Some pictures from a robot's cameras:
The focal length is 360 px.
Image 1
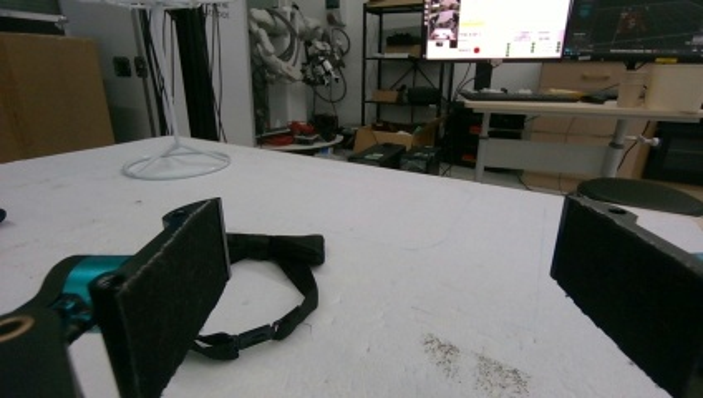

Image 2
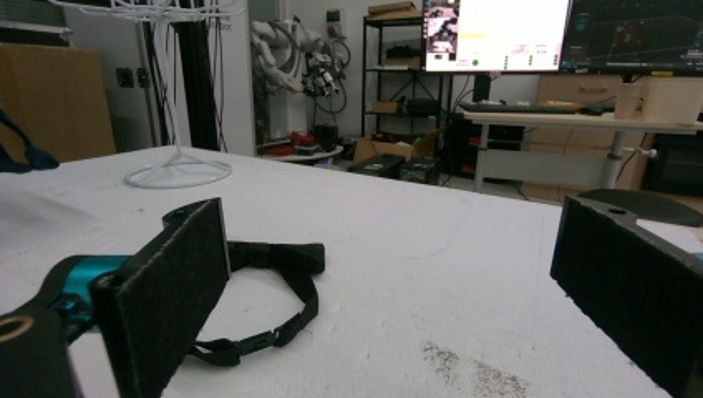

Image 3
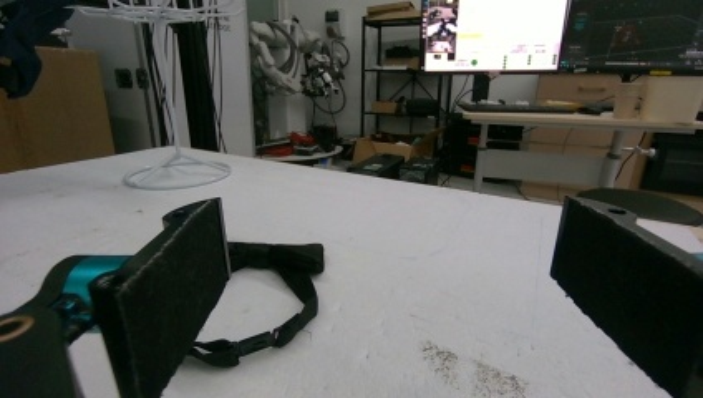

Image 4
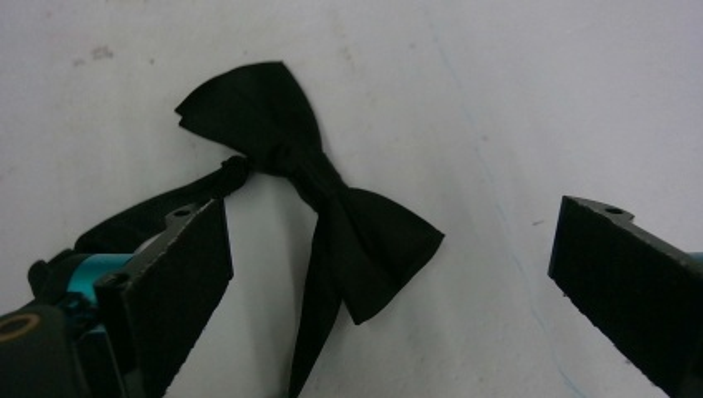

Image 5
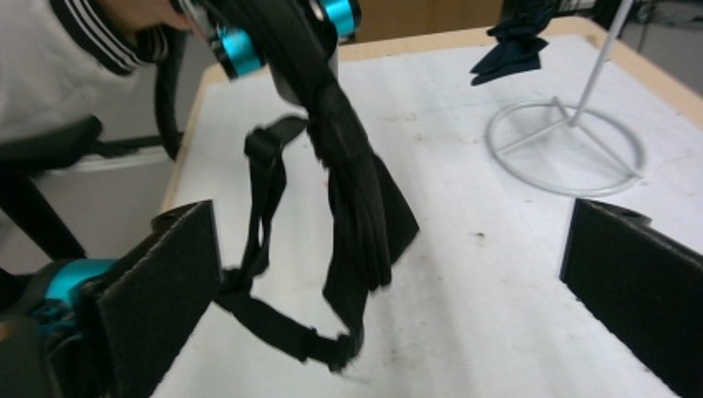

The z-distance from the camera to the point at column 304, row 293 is 0.26 m.
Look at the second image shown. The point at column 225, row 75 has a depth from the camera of 2.11 m.
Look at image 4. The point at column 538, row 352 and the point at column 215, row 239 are 0.11 m apart.
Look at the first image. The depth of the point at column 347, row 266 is 0.25 m.
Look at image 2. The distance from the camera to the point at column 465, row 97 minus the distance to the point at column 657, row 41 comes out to 1.56 m.
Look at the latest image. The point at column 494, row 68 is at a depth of 0.25 m.
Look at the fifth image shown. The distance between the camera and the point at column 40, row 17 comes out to 0.24 m.
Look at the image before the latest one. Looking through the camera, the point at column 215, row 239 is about 0.08 m away.
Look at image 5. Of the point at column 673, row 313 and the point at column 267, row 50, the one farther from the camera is the point at column 267, row 50.
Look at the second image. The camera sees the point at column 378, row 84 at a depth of 3.29 m.
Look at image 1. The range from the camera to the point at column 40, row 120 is 1.53 m.
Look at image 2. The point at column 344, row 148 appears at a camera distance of 3.22 m.
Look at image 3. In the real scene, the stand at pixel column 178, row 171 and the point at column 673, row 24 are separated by 1.83 m, point to point.
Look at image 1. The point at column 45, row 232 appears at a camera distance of 0.30 m.
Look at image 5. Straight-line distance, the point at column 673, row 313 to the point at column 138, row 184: 1.36 m.
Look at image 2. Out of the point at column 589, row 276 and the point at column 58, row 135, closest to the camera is the point at column 589, row 276.
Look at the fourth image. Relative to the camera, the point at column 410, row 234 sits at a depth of 0.12 m.
